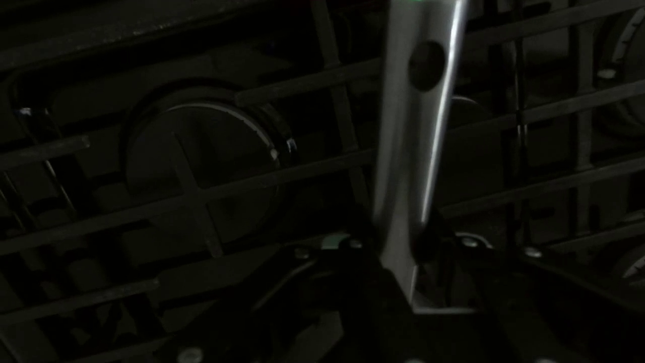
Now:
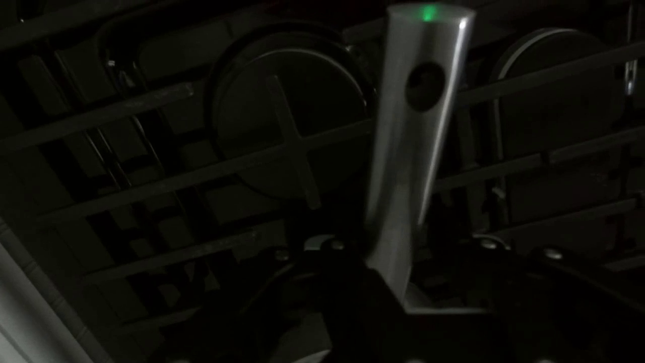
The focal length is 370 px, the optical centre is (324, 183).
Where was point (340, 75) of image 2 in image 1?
[248, 129]
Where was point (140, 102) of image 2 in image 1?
[35, 152]
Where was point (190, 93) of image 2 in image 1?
[87, 144]
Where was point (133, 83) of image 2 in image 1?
[44, 129]
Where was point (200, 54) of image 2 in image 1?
[113, 103]
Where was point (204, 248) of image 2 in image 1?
[104, 294]
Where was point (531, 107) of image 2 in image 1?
hidden
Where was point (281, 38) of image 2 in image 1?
[192, 92]
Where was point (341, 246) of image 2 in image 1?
on the gripper
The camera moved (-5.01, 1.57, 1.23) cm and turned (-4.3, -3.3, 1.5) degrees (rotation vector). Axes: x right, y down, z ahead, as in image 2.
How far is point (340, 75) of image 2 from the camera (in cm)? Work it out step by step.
Match in image 1: (248, 129)
Lens distortion: small
Corrected for the turn = (248, 129) rotated by (4.3, 3.3, -1.5) degrees = (267, 103)
Parallax in x = 267 - 340 = -73 px
Pixels from centre = 267 - 324 = -57 px
Depth = (focal length * move right - pixels from centre * move ahead) / parallax = (370 * (-5.01) - (-57) * 1.23) / (-73) = (-1853.7 - (-70.11)) / (-73) = -1783.59 / (-73) = 24.4 cm
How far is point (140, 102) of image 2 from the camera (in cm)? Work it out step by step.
Match in image 1: (35, 152)
Lens distortion: small
Corrected for the turn = (35, 152) rotated by (4.3, 3.3, -1.5) degrees = (65, 133)
Parallax in x = 65 - 140 = -75 px
Pixels from centre = 65 - 324 = -259 px
Depth = (focal length * move right - pixels from centre * move ahead) / parallax = (370 * (-5.01) - (-259) * 1.23) / (-75) = (-1853.7 - (-318.57)) / (-75) = -1535.13 / (-75) = 20.5 cm
